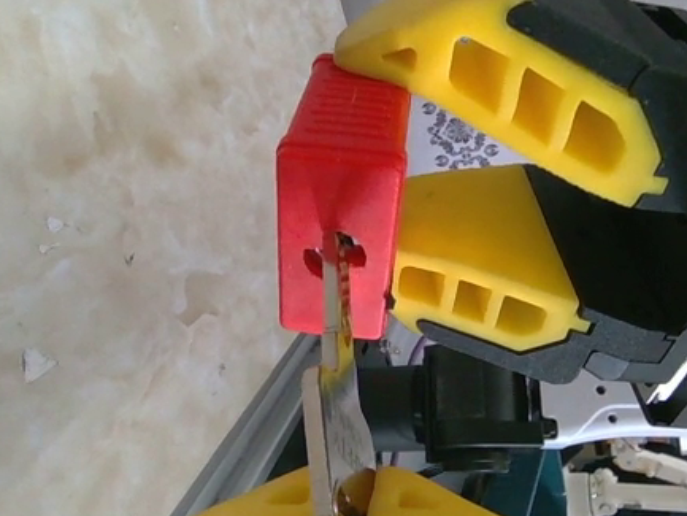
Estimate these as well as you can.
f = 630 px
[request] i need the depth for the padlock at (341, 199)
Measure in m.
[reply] Around 0.10 meters
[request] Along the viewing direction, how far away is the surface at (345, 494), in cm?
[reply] Around 8 centimeters
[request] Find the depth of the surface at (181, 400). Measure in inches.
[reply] Around 12 inches
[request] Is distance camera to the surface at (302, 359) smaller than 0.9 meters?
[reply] Yep
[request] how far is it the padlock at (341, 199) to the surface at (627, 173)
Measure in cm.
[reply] Around 5 centimeters
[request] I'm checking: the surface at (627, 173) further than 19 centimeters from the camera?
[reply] Nope
